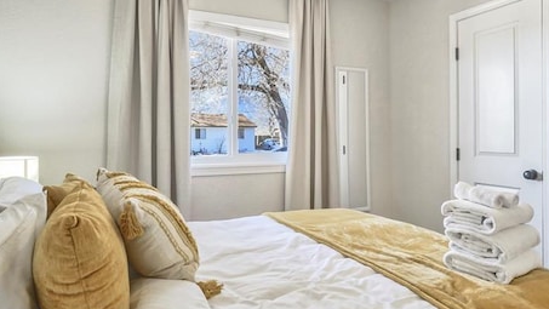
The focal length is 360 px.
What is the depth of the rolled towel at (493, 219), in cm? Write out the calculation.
Endpoints: (441, 215), (532, 219)
Real size ≈ 32.4 cm
Size in the image = sqrt((532 - 441)^2 + (219 - 215)^2) = 91 px
Distance from the camera = focal length * real size / size in the image = 360 * 32.4 / 91 = 128.2 cm
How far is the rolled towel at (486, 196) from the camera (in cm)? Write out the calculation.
Endpoints: (453, 191), (519, 200)
Real size ≈ 23.4 cm
Size in the image = sqrt((519 - 453)^2 + (200 - 191)^2) = 67 px
Distance from the camera = focal length * real size / size in the image = 360 * 23.4 / 67 = 125.7 cm
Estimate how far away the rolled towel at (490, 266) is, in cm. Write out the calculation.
Endpoints: (444, 263), (541, 262)
Real size ≈ 33.9 cm
Size in the image = sqrt((541 - 444)^2 + (263 - 262)^2) = 97 px
Distance from the camera = focal length * real size / size in the image = 360 * 33.9 / 97 = 125.8 cm
